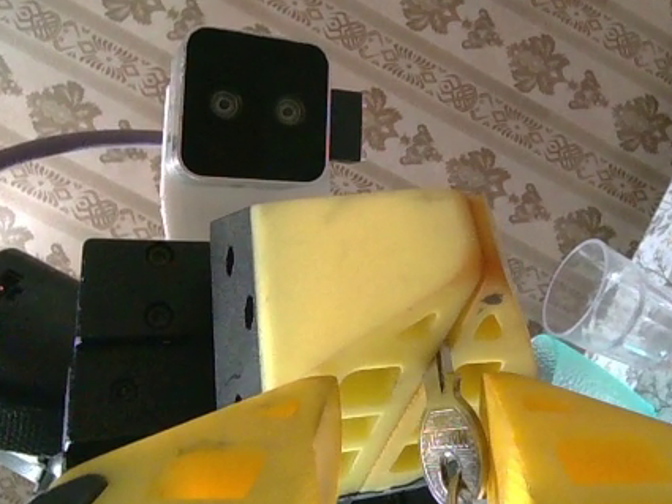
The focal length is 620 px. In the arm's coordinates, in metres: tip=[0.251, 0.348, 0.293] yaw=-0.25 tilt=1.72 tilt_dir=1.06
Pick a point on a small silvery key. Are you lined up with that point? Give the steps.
Small silvery key: at (448, 447)
Going straight down, the gripper lands at: (410, 405)
Offset right in the picture ≈ -0.003 m
Offset up in the picture ≈ 0.000 m
Picture right, in the arm's axes = (cos(yaw), sin(yaw)) = (cos(-0.25), sin(-0.25)) = (0.969, -0.247)
Picture up, in the arm's axes = (-sin(yaw), cos(yaw)) = (0.247, 0.969)
Move = offset right · picture right + offset up · picture up = -0.003 · (0.969, -0.247) + 0.000 · (0.247, 0.969) = (-0.003, 0.001) m
Goal = tip + move = (0.251, 0.348) + (-0.003, 0.001) = (0.248, 0.349) m
Length of the move = √((-0.003)² + 0.001²) = 0.003 m
Lined up (within 0.02 m)? 0.003 < 0.02, so yes
